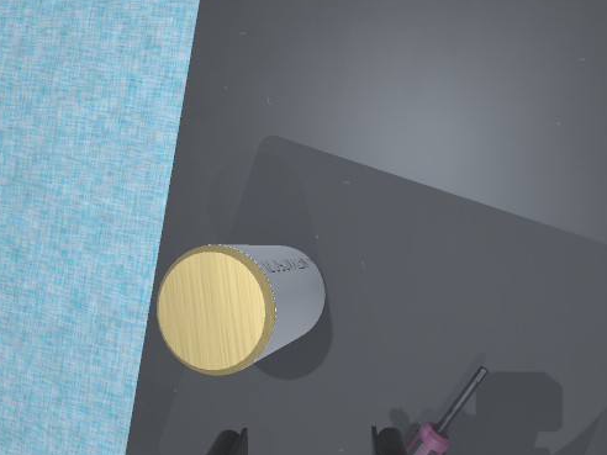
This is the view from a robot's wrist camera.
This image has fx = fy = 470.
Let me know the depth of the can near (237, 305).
26.1 cm, roughly.

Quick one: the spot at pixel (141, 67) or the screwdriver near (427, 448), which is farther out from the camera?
I'd go with the spot at pixel (141, 67).

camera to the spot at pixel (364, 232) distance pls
It's 35.1 cm away.

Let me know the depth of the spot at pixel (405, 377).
33.7 cm or so.

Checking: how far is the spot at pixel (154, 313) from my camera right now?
I'd say 40.7 cm.

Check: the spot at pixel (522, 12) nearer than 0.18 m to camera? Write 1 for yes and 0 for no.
0

